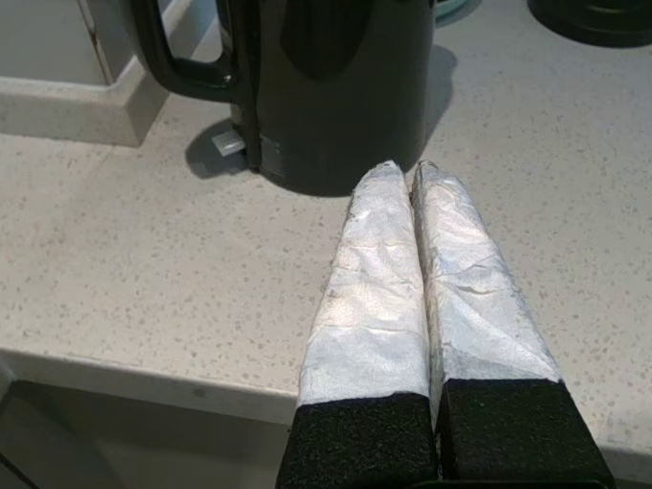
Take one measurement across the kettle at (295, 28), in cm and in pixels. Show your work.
Actual size ≈ 17.4 cm
Edges: (132, 28), (432, 28)
Apparent size = 432 - 132 = 300 px
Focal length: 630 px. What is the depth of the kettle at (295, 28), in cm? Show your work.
Depth = focal length · actual size / apparent size = 630 · 17.4 / 300 = 36.5 cm
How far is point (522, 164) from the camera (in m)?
0.457
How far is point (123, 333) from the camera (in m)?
0.371
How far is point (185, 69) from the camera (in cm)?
37.4
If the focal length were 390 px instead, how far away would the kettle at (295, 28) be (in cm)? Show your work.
Depth = focal length · actual size / apparent size = 390 · 17.4 / 300 = 22.6 cm
